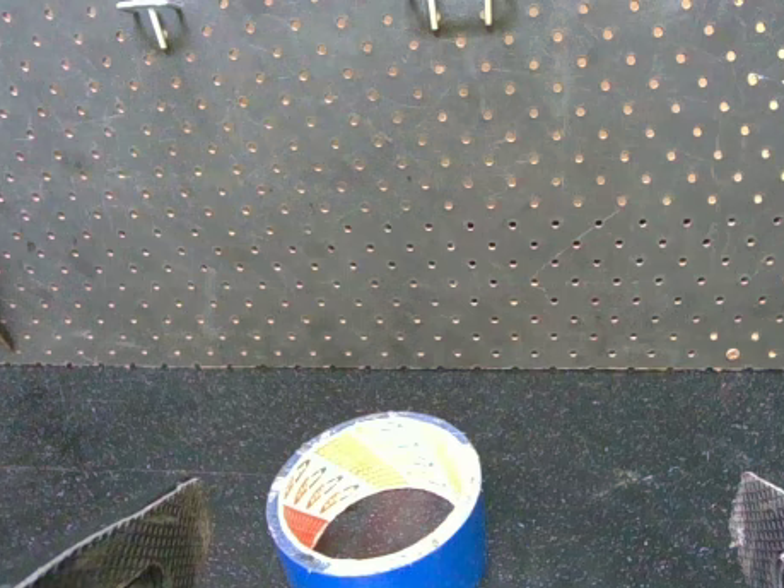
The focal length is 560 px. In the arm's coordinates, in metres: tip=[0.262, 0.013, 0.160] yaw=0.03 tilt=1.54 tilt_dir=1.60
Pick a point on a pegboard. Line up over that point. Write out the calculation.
Pegboard: at (624, 182)
Going straight down, the gripper lands: below the image
Offset right in the image ~ 0.081 m
Offset up in the image ~ 0.243 m
Image right, in the arm's axes = (cos(yaw), sin(yaw)) = (cos(0.03), sin(0.03)) = (1.000, 0.030)
Image up, in the arm's axes = (-sin(yaw), cos(yaw)) = (-0.030, 1.000)
Move = offset right * image right + offset up * image up = 0.081 * (1.000, 0.030) + 0.243 * (-0.030, 1.000) = (0.074, 0.245) m
Goal = tip + move = (0.262, 0.013) + (0.074, 0.245) = (0.336, 0.258) m
Distance to move = sqrt(0.074**2 + 0.245**2) = 0.256 m
Lined up already (within 0.02 m)? 0.256 >= 0.02, so no
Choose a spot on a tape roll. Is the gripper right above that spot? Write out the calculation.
Tape roll: at (400, 484)
Going straight down, the gripper lands: below the image
Offset right in the image ~ -0.048 m
Offset up in the image ~ 0.141 m
Image right, in the arm's axes = (cos(yaw), sin(yaw)) = (cos(0.03), sin(0.03)) = (1.000, 0.030)
Image up, in the arm's axes = (-sin(yaw), cos(yaw)) = (-0.030, 1.000)
Move = offset right * image right + offset up * image up = -0.048 * (1.000, 0.030) + 0.141 * (-0.030, 1.000) = (-0.052, 0.140) m
Goal = tip + move = (0.262, 0.013) + (-0.052, 0.140) = (0.210, 0.153) m
Distance to move = sqrt((-0.052)**2 + 0.140**2) = 0.149 m
Lined up (within 0.02 m)? 0.149 >= 0.02, so no
